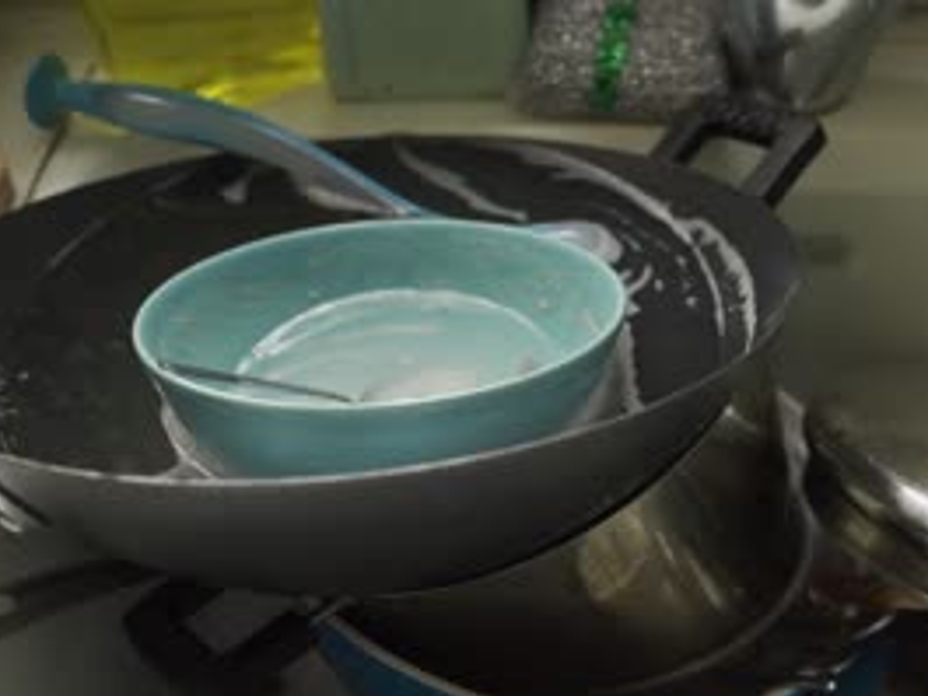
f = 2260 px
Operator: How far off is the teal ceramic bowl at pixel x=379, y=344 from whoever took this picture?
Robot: about 70.3 cm
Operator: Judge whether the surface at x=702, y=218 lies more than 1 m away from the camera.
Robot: no
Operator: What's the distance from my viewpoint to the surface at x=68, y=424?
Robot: about 67.4 cm
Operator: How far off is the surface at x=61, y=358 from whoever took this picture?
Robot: about 69.9 cm
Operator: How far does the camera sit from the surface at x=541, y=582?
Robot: about 69.0 cm
